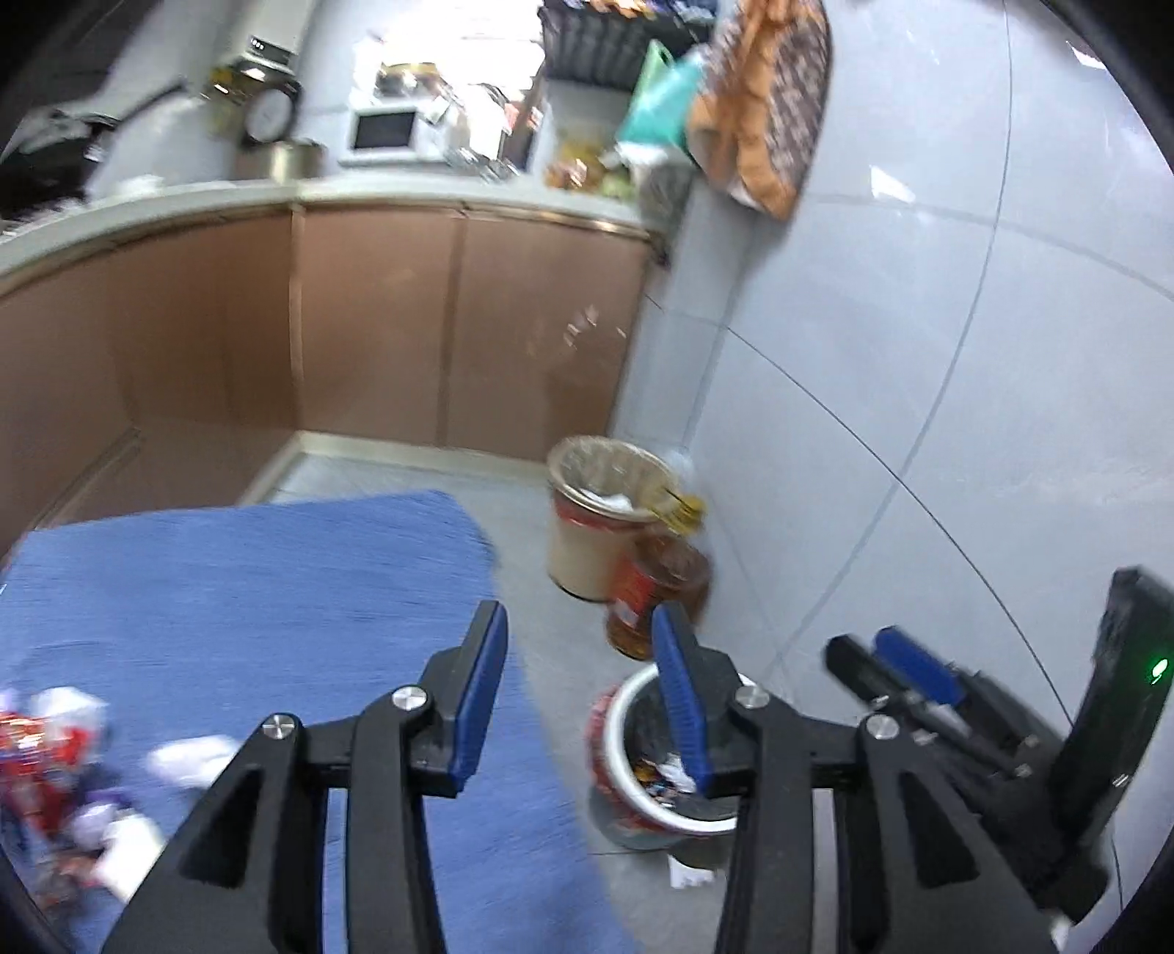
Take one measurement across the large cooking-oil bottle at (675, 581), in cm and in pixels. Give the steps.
True size ~ 16.8 cm
Edges: (622, 561), (707, 593)
Size in pixels = sqrt((707 - 622)**2 + (593 - 561)**2) = 91 px
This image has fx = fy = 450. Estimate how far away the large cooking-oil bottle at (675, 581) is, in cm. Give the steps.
Depth = focal length * true size / size in pixels = 450 * 16.8 / 91 = 83.1 cm
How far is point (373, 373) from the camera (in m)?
1.070
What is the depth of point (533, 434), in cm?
120.9
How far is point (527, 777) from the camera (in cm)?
23.3
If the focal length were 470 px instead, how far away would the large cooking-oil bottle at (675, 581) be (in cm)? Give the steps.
Depth = focal length * true size / size in pixels = 470 * 16.8 / 91 = 86.8 cm
